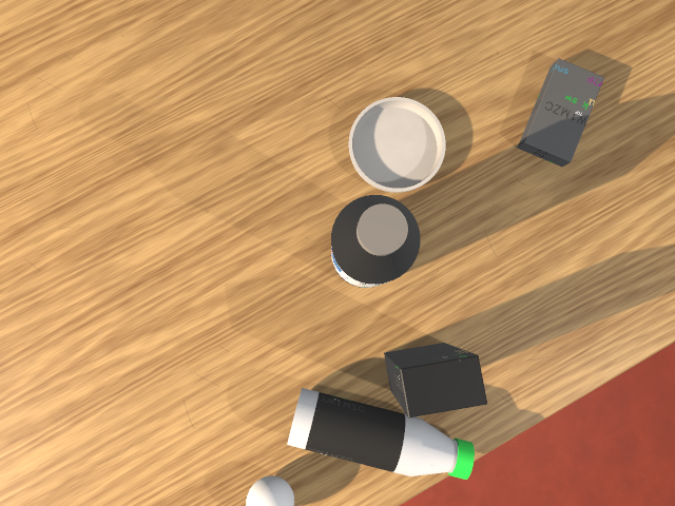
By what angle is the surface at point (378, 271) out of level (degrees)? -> Roughly 61 degrees.
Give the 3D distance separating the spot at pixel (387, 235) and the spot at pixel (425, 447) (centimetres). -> Roughly 20 cm.
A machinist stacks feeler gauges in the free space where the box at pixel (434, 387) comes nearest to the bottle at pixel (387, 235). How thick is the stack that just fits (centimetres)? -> Roughly 6 cm.
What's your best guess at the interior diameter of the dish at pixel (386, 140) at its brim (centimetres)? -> Roughly 8 cm.
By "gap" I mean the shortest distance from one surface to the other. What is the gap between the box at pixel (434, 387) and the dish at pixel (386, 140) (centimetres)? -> Roughly 14 cm.
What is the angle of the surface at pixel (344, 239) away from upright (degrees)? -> Roughly 29 degrees.
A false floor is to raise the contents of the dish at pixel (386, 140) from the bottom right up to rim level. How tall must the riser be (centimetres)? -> Roughly 1 cm.
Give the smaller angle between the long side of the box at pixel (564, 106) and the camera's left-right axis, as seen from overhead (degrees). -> Roughly 67 degrees.
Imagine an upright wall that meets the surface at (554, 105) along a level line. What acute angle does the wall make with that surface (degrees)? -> Roughly 90 degrees.
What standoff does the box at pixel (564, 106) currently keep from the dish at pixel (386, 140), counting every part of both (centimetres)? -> Roughly 7 cm.
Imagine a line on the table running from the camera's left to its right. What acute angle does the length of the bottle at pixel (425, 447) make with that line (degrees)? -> Roughly 14 degrees.
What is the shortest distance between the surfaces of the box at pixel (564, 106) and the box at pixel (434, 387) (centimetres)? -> Roughly 19 cm.
